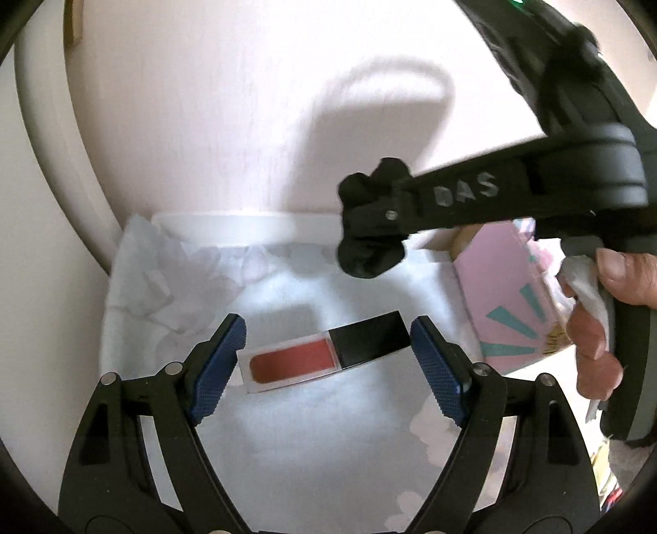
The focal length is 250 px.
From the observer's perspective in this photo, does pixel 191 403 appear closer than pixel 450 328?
Yes

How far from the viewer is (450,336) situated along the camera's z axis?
26.3cm

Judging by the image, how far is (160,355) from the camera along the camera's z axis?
187mm

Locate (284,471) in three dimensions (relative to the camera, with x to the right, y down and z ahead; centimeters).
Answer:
(-3.7, 17.3, 15.8)

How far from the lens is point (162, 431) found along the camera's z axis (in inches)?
1.83

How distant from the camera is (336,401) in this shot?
0.675ft

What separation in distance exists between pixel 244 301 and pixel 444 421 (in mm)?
242

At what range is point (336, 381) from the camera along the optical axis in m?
0.22

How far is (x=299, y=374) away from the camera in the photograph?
0.10 metres

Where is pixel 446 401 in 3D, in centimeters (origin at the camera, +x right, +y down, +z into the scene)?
(4.2, 4.8, 7.3)

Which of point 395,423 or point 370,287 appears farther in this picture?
point 370,287

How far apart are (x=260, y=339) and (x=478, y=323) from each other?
10.18 inches

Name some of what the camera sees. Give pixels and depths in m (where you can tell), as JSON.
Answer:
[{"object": "lip-gloss tube", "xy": [328, 353], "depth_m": 0.107}, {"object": "white textured wall", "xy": [230, 123]}, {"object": "pink box", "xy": [505, 288]}]

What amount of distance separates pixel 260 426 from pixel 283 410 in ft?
0.08

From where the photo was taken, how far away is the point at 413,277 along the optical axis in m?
0.30

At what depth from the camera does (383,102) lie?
0.528 feet

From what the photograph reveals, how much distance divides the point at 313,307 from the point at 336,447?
141 mm

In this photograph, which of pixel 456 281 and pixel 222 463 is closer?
pixel 222 463
